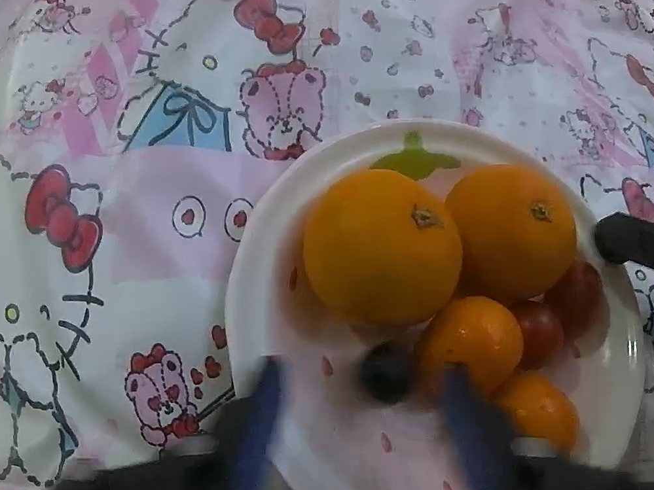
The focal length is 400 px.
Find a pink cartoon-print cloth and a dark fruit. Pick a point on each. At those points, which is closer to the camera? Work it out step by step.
Pink cartoon-print cloth: at (158, 29), depth ≈ 18.2 cm
Dark fruit: at (387, 371), depth ≈ 14.6 cm
Depths: 14.6 < 18.2
Closer: dark fruit
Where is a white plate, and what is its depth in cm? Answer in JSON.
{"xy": [376, 469], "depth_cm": 14.2}
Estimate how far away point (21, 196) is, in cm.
12.4
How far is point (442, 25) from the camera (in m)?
0.223
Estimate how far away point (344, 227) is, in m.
0.134
